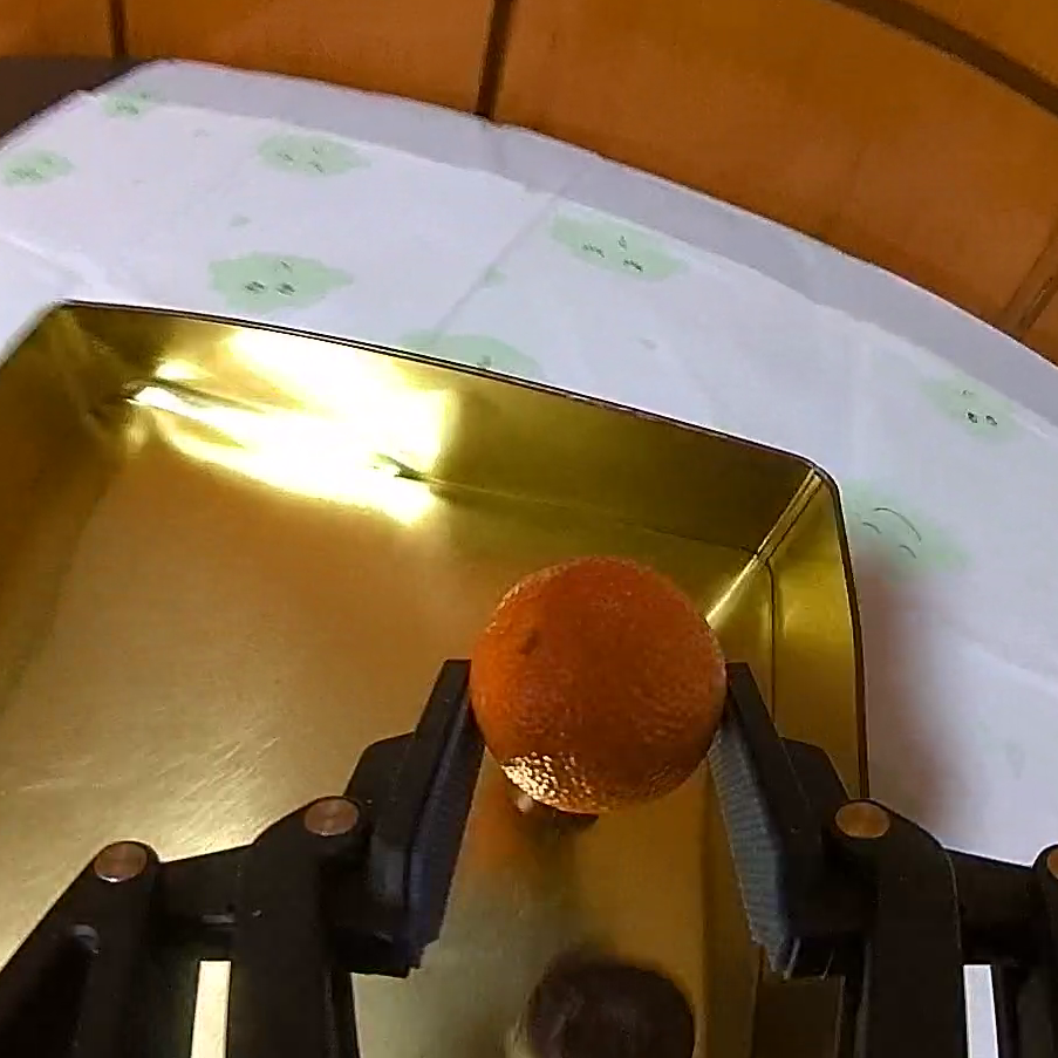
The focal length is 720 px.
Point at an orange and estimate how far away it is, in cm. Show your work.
Pixel: (595, 669)
Opposite edges: (478, 724), (717, 644)
Apparent size = √((717 - 478)² + (724 - 644)²) = 252 px
Real size ≈ 3.7 cm
Depth = focal length · real size / apparent size = 720 · 3.7 / 252 = 10.6 cm
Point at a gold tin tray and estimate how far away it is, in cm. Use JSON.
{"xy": [191, 559], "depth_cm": 20.1}
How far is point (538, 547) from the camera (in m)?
0.232
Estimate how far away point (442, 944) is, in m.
0.155
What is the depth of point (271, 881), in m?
0.061
